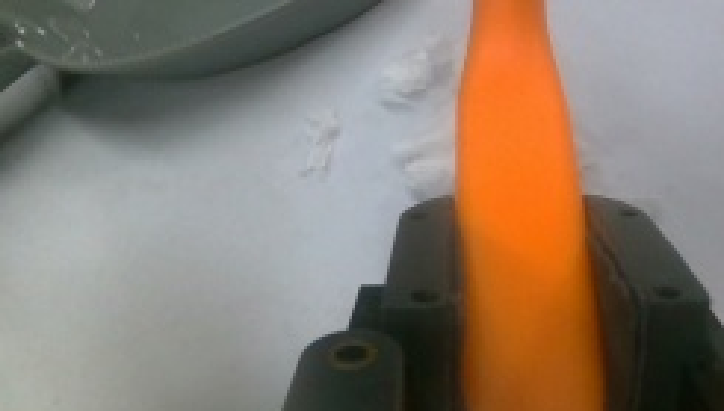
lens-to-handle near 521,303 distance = 84 millimetres
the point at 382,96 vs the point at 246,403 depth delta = 40 millimetres
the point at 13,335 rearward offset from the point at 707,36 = 48 millimetres
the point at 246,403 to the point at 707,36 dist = 177 millimetres
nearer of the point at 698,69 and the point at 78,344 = the point at 698,69
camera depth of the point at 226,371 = 196 millimetres
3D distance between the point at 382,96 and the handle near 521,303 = 153 millimetres
